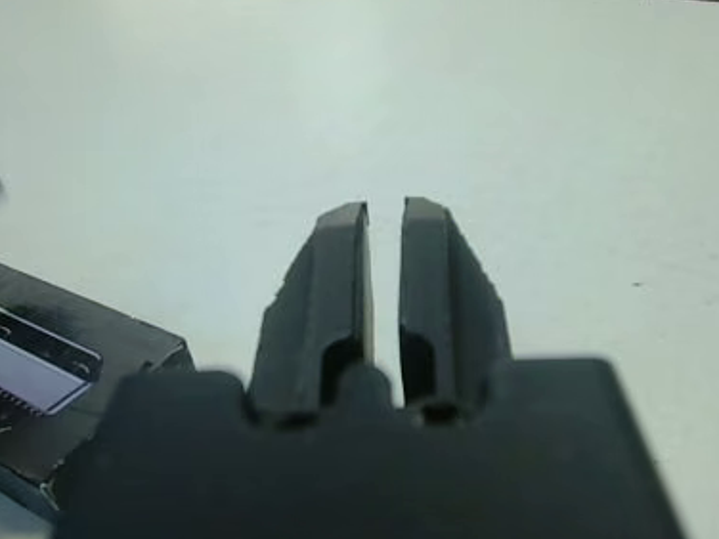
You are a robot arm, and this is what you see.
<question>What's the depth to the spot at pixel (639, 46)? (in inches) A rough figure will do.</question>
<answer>It's roughly 16 inches from the lens.</answer>
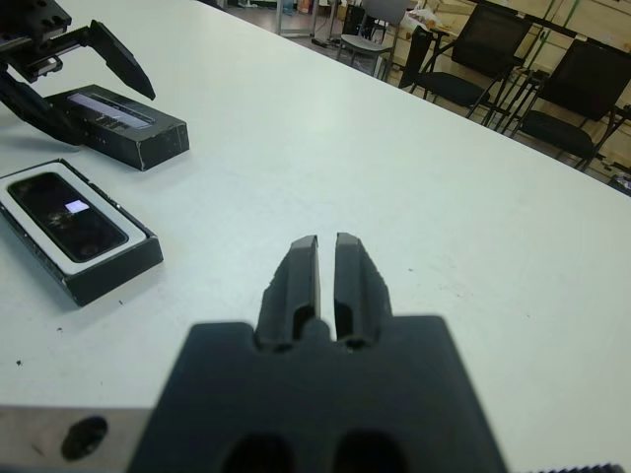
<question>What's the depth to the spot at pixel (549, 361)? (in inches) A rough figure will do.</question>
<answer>It's roughly 8 inches from the lens.</answer>
